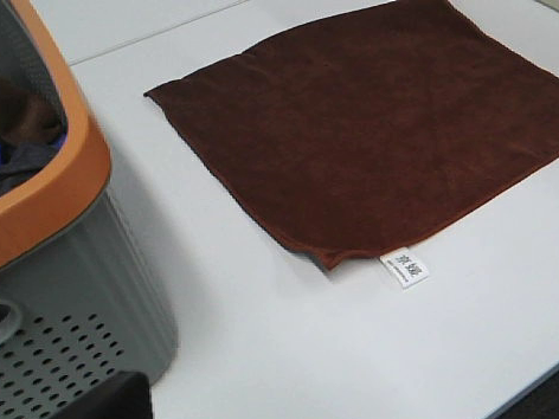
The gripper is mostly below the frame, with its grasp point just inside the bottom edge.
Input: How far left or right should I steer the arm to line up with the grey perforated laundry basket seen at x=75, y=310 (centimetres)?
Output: 14.3 centimeters left
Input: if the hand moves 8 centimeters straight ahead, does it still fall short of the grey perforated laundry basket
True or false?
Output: True
